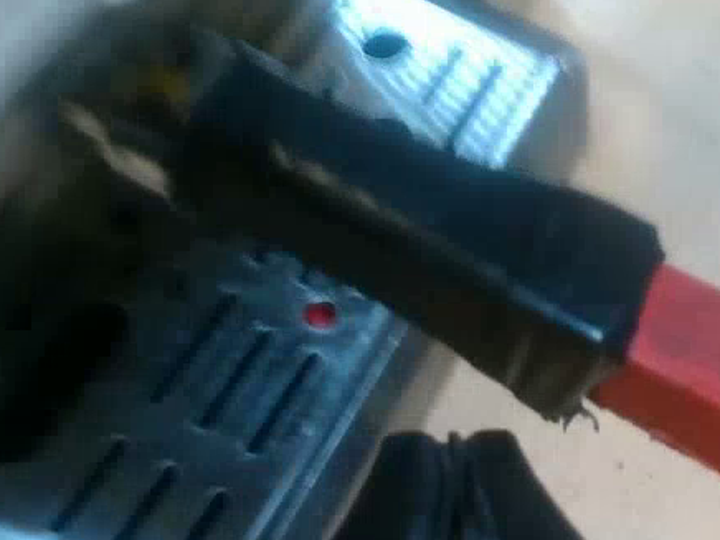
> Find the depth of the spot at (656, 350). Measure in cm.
12.7 cm
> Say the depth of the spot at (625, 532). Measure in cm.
31.8 cm
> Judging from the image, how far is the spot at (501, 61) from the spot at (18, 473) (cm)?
20.1 cm
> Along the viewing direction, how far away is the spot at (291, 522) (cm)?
25.0 cm
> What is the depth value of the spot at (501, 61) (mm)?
343 mm
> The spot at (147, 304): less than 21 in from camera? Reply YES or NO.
YES
